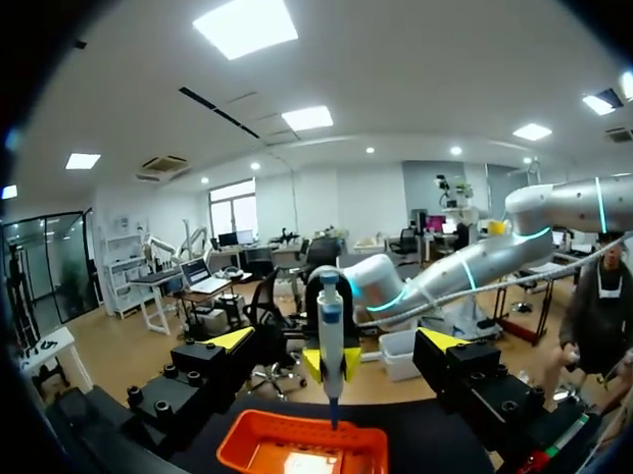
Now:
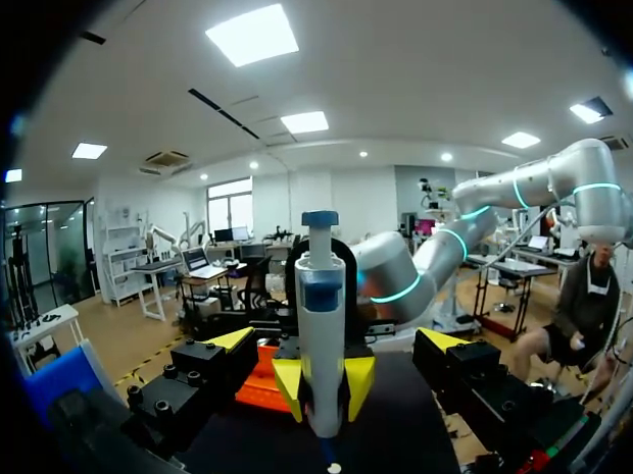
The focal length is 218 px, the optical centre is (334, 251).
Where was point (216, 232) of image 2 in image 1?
[221, 237]
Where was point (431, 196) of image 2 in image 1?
[449, 194]
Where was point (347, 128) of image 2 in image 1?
[352, 124]
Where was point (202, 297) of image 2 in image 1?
[207, 309]
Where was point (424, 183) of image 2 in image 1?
[441, 181]
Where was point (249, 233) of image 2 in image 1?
[254, 237]
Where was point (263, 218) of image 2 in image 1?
[268, 220]
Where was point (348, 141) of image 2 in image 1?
[354, 137]
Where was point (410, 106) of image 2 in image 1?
[420, 98]
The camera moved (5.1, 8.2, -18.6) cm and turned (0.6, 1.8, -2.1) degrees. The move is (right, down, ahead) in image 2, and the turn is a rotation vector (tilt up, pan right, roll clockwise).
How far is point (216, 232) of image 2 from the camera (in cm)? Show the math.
Same point in image 1: (221, 237)
Lens distortion: too large to triangulate
Depth ≈ 541.0 cm
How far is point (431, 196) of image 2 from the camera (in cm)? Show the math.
Same point in image 1: (449, 194)
Lens distortion: too large to triangulate
Depth ≈ 204.5 cm
